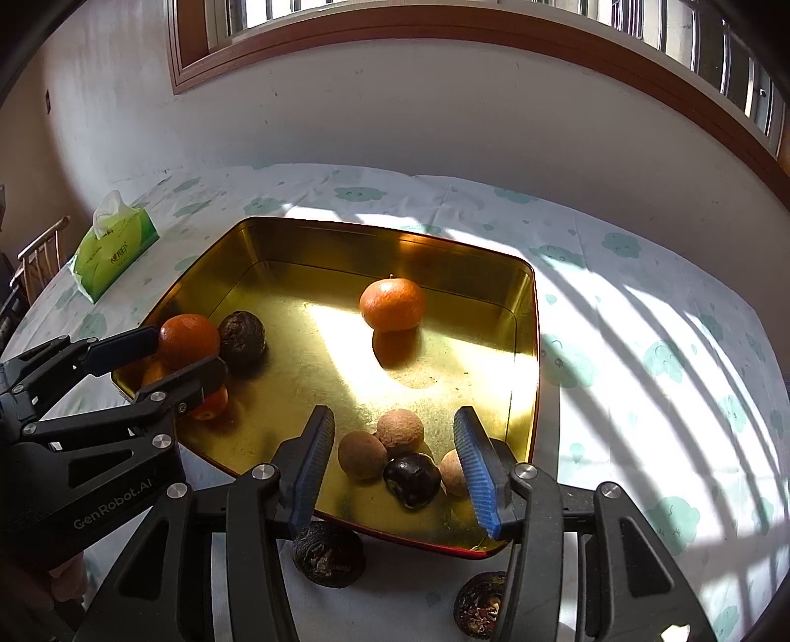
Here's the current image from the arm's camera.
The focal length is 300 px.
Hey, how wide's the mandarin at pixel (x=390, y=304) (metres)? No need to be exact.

0.04 m.

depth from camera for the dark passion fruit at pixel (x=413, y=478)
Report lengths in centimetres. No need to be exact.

13 cm.

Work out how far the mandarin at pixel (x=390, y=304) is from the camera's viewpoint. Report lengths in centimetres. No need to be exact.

18 cm.

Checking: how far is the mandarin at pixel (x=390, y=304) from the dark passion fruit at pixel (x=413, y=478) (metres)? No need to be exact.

0.10 m.

